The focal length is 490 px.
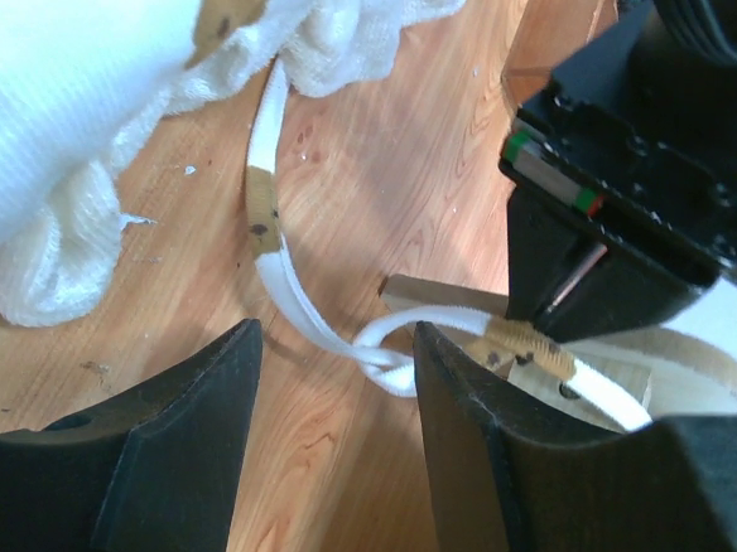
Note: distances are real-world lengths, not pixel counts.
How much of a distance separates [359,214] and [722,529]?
20.1 cm

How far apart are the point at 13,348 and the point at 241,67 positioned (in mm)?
92

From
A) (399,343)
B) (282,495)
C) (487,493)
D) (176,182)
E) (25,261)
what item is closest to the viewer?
(487,493)

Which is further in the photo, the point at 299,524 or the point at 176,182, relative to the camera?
the point at 299,524

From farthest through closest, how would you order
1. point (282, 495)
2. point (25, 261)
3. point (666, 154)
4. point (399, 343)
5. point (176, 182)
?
point (399, 343)
point (282, 495)
point (176, 182)
point (666, 154)
point (25, 261)

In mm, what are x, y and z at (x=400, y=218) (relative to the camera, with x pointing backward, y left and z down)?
(-253, -16, -30)

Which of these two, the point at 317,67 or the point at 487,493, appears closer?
the point at 487,493

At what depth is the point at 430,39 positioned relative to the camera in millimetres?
248

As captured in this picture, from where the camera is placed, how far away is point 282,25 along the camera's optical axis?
0.129 meters

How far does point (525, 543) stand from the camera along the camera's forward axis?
6.2 cm

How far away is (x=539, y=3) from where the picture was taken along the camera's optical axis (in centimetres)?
33.1

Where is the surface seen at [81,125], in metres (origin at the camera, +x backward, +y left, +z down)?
(-0.082, 0.050, -0.026)

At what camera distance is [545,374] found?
19.7 centimetres

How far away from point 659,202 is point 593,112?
1.07 inches

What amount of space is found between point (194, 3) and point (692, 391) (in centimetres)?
19.9

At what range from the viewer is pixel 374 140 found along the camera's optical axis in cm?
22.5

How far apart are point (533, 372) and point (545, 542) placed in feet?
0.492

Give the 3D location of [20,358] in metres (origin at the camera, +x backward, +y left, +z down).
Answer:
(-0.122, 0.088, 0.021)

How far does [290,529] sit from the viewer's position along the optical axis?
22.3 centimetres

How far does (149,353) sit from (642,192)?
0.144 m

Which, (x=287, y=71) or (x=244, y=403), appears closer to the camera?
(x=244, y=403)

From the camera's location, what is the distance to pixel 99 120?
0.085 meters

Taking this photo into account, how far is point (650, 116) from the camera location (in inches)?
4.72
